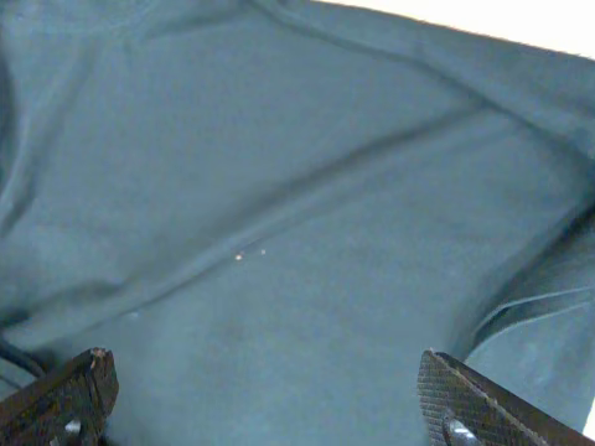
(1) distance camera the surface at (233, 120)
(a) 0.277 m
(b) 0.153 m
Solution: (a)
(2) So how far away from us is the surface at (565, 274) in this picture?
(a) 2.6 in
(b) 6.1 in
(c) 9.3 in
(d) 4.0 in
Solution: (c)
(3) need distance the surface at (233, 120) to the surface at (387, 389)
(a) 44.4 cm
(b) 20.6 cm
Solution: (b)
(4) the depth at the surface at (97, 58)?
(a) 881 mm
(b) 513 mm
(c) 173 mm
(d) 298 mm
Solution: (d)
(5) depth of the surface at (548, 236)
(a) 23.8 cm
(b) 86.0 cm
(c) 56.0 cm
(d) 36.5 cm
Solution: (a)
